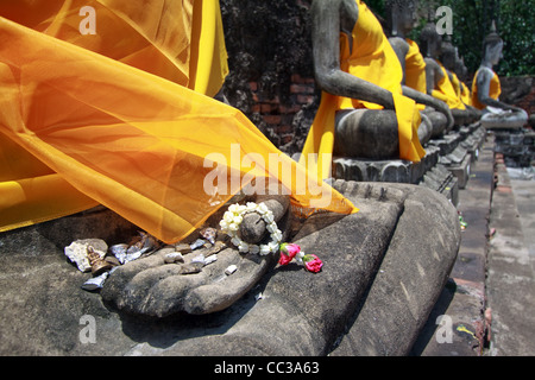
What depth would a depth sensor at the camera report for the flower garland near (275,233)? I need it in millimeters. A rough figure will do. Just the number. -> 779
